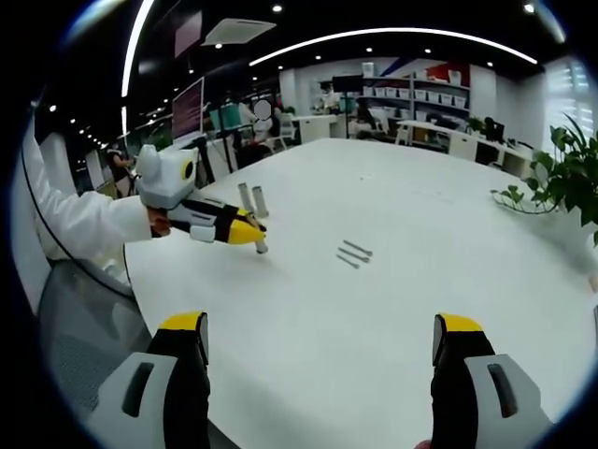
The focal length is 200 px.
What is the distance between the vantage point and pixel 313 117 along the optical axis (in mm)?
3186

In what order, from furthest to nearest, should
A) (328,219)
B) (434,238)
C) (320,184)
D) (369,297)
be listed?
(320,184) > (328,219) > (434,238) > (369,297)

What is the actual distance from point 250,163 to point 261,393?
2472 mm

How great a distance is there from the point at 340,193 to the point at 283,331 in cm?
34.8

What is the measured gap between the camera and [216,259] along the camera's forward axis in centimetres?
30.8

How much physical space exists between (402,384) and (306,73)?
6.605 meters

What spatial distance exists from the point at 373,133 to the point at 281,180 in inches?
169.40

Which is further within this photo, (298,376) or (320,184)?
(320,184)

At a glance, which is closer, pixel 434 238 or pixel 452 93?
pixel 434 238

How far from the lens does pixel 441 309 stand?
19.2cm

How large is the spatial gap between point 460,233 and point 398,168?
0.363 metres

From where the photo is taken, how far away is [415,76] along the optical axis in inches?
126.84

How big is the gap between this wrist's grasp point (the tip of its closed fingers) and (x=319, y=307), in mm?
102

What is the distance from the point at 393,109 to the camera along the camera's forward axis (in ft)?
13.317

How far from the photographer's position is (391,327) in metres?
0.188

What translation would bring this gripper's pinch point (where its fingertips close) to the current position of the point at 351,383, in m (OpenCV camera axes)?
(0.034, 0.083, 0.018)

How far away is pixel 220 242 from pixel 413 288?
1.083 ft

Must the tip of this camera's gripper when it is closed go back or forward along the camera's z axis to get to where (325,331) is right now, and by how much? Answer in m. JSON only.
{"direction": "forward", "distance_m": 0.070}

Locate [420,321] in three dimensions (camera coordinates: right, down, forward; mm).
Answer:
(125, 105, 187)

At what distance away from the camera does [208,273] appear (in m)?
0.280

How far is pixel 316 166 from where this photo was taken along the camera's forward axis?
662 mm

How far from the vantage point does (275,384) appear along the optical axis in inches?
5.80

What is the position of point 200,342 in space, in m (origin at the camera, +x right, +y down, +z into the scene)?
(-0.056, 0.057, 0.077)

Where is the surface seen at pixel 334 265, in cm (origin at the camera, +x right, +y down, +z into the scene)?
(3.2, 5.0, 27.8)

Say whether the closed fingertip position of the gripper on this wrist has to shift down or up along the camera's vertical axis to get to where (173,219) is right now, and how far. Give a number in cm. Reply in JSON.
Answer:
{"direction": "up", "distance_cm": 7.4}

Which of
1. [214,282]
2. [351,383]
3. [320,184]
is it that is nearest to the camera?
[351,383]
